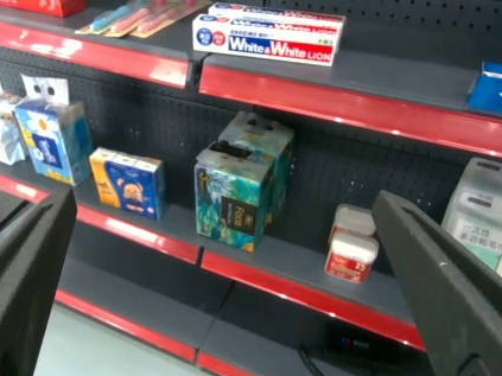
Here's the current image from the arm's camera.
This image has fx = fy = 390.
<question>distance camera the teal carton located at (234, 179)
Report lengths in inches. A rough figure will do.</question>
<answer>I'd say 27 inches.</answer>
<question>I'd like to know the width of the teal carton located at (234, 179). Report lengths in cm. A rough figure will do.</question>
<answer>Somewhere near 14 centimeters.</answer>
